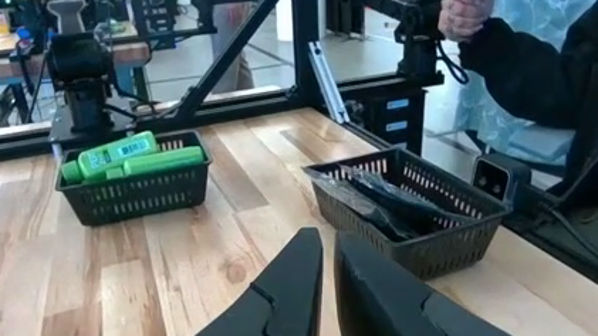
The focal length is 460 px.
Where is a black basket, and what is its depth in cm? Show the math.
Location: (111, 202)
Edges: (64, 193), (209, 164)
Size in the image = sqrt((209 - 64)^2 + (193 - 164)^2) = 148 px
Physical size ≈ 14.6 cm
Distance from the camera = focal length * physical size / size in the image = 460 * 14.6 / 148 = 45.4 cm
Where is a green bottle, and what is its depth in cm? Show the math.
Location: (85, 169)
Edges: (62, 176), (157, 145)
Size in the image = sqrt((157 - 62)^2 + (176 - 145)^2) = 100 px
Physical size ≈ 10.1 cm
Distance from the camera = focal length * physical size / size in the image = 460 * 10.1 / 100 = 46.5 cm
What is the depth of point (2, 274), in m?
0.420
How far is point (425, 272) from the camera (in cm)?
35.9
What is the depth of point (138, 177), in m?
0.471
